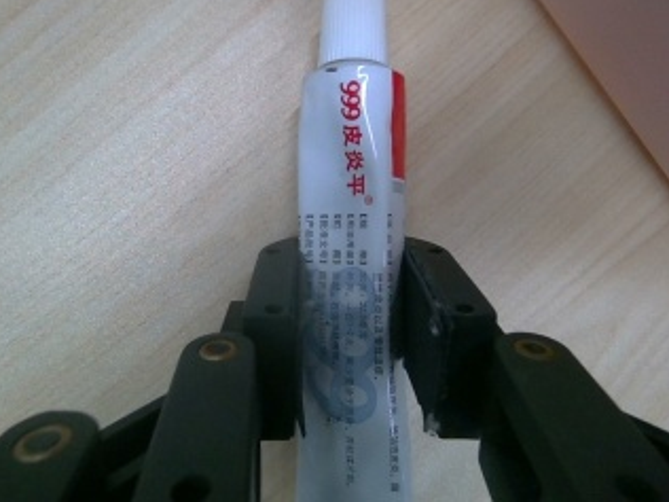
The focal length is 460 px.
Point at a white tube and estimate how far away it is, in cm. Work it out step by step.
Pixel: (354, 443)
Edge pixels: (301, 247), (401, 247)
Span in pixels = 401 - 301 = 100 px
True span ≈ 1.9 cm
Depth = focal length · true span / span in pixels = 460 · 1.9 / 100 = 8.7 cm
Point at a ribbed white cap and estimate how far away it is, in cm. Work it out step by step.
Pixel: (352, 37)
Edge pixels: (322, 30), (384, 30)
Span in pixels = 384 - 322 = 62 px
True span ≈ 1.2 cm
Depth = focal length · true span / span in pixels = 460 · 1.2 / 62 = 8.9 cm
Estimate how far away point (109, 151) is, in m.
0.103
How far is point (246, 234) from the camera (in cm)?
10.9
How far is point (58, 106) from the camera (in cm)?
10.0
